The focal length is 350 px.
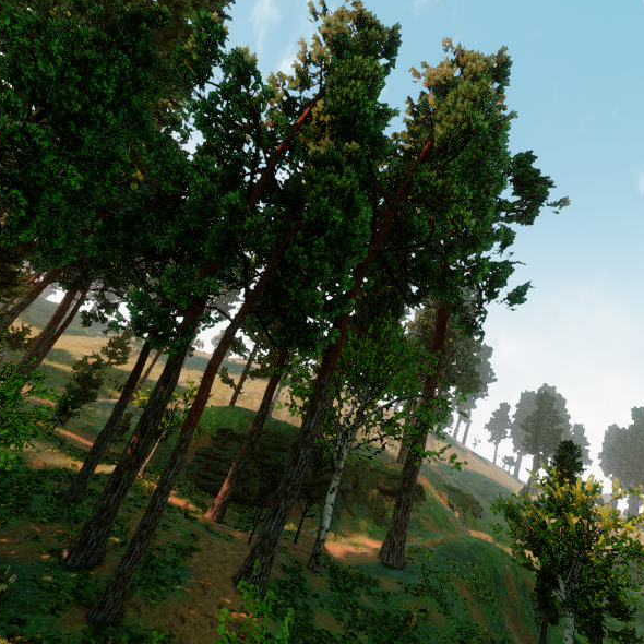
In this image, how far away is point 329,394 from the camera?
29.4m

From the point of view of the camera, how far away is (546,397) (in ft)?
245

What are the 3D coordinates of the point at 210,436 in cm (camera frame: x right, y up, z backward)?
(-1156, -1187, -3682)

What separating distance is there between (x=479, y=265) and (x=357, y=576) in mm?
22470

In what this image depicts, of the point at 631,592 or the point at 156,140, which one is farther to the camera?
the point at 631,592

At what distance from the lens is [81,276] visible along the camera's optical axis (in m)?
31.4

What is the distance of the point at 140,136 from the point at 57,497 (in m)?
18.4

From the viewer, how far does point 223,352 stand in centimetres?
1453

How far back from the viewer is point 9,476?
20.1 m

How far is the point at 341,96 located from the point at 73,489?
24740mm

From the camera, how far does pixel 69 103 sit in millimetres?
13932

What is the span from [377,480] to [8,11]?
45823 mm

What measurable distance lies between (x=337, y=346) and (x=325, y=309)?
4.50 metres

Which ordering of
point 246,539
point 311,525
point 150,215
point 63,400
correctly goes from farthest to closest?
point 311,525
point 63,400
point 246,539
point 150,215

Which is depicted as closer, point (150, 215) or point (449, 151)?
point (150, 215)

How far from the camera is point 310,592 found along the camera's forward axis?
1811 centimetres

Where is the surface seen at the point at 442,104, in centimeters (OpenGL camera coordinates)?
(871, 1564, -2475)

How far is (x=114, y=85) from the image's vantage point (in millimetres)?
14723

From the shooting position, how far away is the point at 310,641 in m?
14.0

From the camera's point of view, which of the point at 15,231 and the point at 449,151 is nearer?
the point at 15,231

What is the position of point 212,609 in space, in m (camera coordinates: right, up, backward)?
(-4.16, -10.98, -13.53)

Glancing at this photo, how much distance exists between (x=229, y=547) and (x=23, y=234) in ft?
60.1

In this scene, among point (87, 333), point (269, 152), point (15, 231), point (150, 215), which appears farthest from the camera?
point (87, 333)
